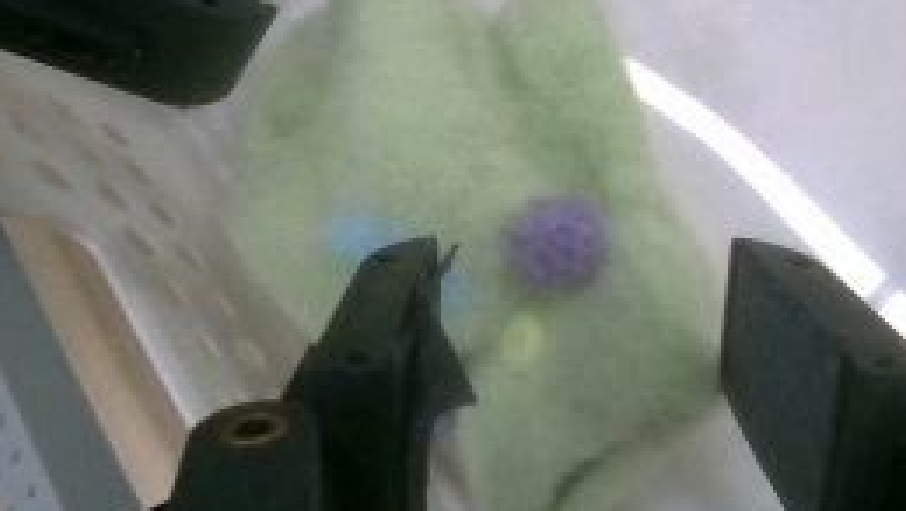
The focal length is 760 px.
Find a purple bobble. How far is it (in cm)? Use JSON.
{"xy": [557, 232], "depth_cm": 12.5}
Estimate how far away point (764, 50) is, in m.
0.174
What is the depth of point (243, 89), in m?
0.210
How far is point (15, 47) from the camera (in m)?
0.118
